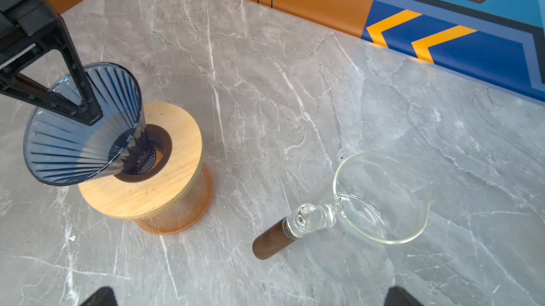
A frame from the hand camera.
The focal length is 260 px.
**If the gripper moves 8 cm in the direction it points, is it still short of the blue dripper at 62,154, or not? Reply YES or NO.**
YES

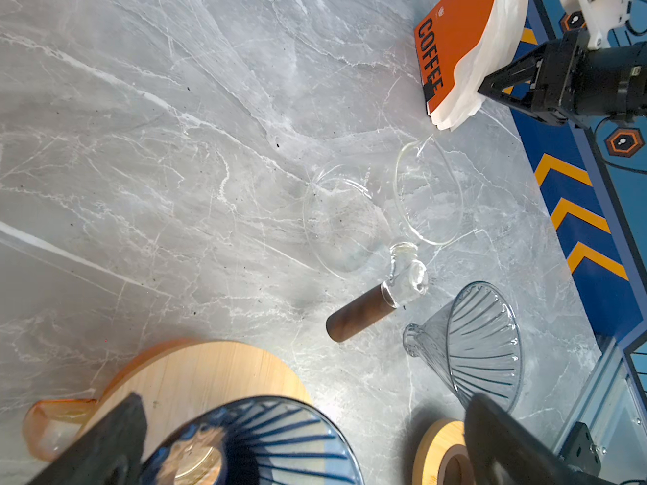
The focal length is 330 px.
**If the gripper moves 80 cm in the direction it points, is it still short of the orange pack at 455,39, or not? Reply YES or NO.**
NO

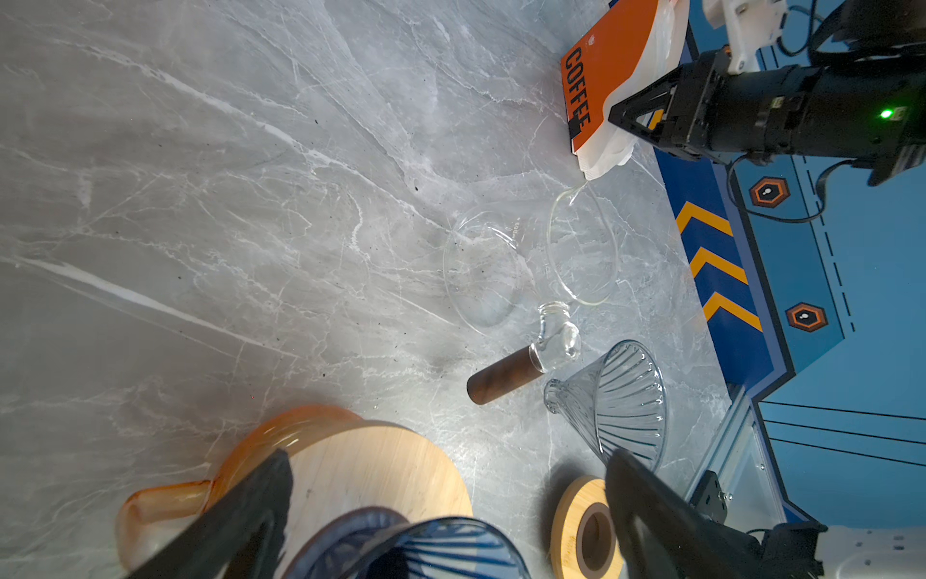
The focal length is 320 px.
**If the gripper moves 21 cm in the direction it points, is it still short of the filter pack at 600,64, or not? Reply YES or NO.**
YES

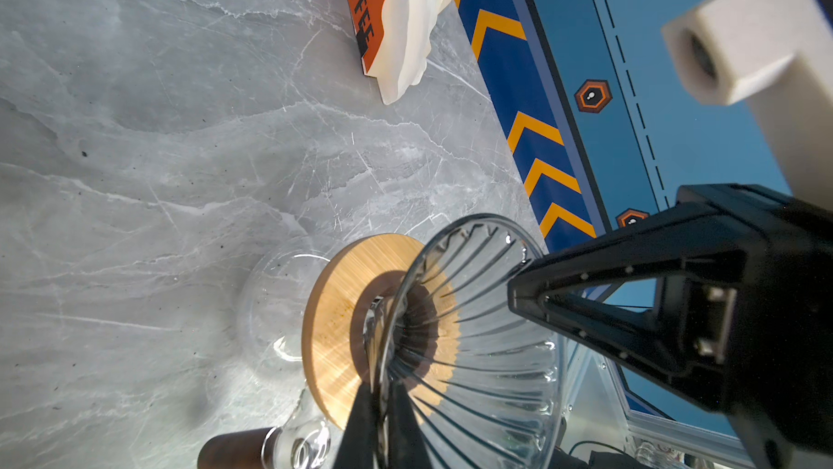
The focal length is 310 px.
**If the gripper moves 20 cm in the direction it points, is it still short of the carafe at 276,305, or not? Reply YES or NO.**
NO

